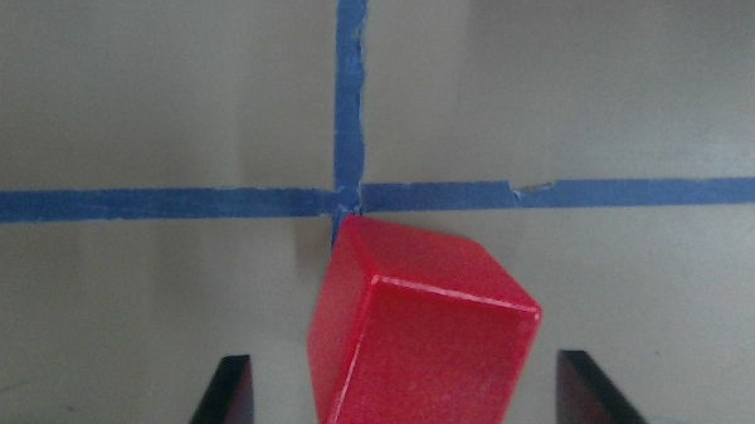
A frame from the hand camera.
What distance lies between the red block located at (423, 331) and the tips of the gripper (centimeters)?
approximately 2.1 centimeters

